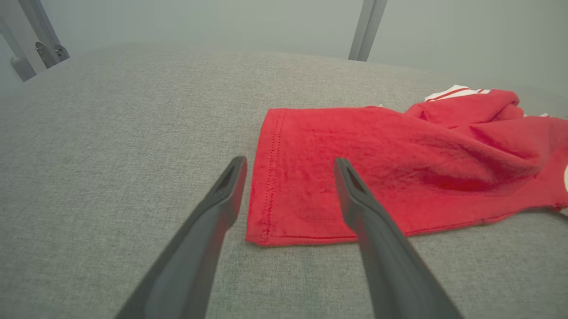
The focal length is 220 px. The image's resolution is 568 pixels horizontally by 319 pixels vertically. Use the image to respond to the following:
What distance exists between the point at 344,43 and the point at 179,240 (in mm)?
769

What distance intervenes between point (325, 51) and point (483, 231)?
2.201 ft

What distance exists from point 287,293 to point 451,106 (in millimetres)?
249

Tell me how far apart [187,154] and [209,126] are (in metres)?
0.040

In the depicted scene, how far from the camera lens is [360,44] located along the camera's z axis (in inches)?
27.46

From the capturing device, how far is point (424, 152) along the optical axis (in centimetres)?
16.3

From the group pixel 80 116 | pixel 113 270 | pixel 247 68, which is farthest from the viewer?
pixel 247 68

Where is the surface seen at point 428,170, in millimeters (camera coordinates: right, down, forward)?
(112, 13, 165)

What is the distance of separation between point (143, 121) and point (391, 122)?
23.2 centimetres

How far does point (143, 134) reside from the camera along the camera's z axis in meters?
0.204

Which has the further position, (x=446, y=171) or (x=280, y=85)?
(x=280, y=85)

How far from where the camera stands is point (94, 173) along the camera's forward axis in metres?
0.172

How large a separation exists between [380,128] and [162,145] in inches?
7.43

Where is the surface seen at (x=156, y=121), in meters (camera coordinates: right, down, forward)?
(-0.129, -0.033, 0.218)

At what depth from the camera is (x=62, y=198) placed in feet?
0.509

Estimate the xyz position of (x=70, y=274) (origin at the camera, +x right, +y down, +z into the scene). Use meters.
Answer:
(-0.132, 0.076, 0.126)

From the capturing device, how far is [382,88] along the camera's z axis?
31.4 cm

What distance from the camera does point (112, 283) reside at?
126 mm

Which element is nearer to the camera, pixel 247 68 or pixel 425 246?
pixel 425 246

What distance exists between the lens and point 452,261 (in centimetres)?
15.2

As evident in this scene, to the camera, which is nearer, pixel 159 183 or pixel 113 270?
pixel 113 270

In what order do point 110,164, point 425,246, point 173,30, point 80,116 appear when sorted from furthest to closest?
point 173,30, point 80,116, point 110,164, point 425,246

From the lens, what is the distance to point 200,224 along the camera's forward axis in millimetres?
68
